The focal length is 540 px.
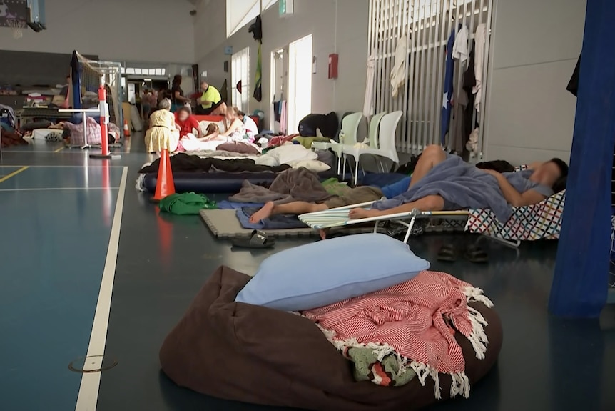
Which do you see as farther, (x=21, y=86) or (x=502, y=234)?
(x=21, y=86)

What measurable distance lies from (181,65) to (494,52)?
17603 mm

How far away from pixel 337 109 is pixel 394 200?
15.5 ft

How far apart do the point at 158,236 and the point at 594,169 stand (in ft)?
8.81

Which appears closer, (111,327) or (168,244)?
(111,327)

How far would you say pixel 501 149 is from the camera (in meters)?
4.84

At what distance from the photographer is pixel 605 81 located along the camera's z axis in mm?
2234

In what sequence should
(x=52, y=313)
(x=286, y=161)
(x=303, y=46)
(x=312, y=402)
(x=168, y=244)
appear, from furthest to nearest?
(x=303, y=46)
(x=286, y=161)
(x=168, y=244)
(x=52, y=313)
(x=312, y=402)

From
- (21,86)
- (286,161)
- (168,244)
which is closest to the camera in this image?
(168,244)

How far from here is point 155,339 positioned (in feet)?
6.82

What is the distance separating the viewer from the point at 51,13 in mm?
18578

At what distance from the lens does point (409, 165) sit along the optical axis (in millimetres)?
5637

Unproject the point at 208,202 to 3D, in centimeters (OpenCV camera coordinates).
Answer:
(-89, -3, 484)

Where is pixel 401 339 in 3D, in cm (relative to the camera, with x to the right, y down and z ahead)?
(29, 41, 166)

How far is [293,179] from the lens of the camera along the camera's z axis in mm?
4961

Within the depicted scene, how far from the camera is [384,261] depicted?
1853 mm

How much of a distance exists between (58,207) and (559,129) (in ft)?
13.6

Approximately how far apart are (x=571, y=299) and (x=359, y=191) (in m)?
2.27

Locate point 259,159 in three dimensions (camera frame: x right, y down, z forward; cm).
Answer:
(-61, -57, 675)

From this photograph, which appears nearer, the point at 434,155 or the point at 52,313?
the point at 52,313

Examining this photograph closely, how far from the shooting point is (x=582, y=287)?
94.9 inches

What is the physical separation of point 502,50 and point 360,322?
381cm

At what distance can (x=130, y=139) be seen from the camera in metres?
13.7
